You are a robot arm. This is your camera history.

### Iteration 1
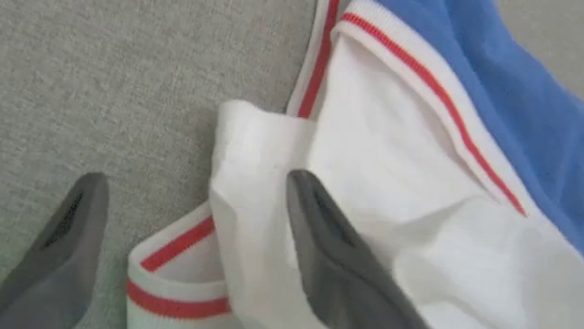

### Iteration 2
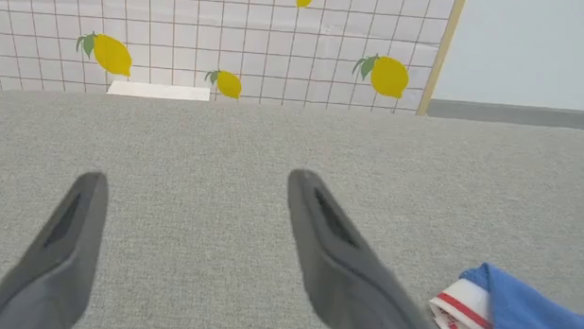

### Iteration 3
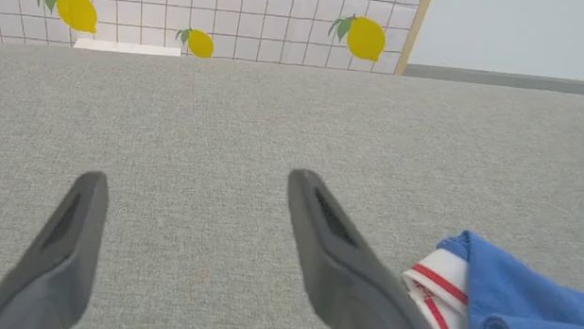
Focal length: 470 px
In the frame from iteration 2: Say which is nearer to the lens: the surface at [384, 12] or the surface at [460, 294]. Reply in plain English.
That would be the surface at [460, 294].
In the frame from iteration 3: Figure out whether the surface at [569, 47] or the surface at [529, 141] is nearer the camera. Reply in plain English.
The closer one is the surface at [529, 141].
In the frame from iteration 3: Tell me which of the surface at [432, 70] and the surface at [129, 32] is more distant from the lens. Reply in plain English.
the surface at [432, 70]
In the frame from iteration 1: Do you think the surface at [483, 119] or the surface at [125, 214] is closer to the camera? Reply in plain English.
The surface at [125, 214], I think.
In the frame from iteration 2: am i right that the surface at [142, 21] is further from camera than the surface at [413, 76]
no
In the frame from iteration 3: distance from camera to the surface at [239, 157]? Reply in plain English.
Approximately 12.1 inches.
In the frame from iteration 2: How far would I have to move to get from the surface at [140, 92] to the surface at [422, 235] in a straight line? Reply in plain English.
Roughly 27.3 inches.
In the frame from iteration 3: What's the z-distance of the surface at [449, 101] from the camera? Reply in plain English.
Looks like 16.9 inches.
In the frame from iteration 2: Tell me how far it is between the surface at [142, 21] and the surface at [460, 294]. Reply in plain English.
About 29.6 inches, straight-line.
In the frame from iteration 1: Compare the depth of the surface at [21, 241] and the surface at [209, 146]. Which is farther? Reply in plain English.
It's the surface at [209, 146].
